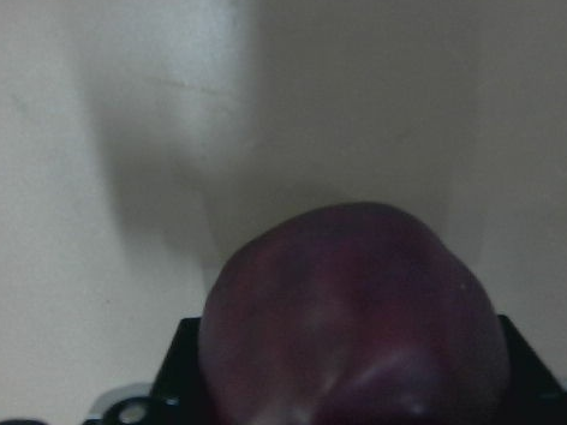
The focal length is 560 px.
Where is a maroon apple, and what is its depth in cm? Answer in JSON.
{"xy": [345, 317], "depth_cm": 11.8}
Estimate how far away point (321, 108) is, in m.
0.146
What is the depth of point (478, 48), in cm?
14.1
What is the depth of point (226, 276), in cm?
14.3
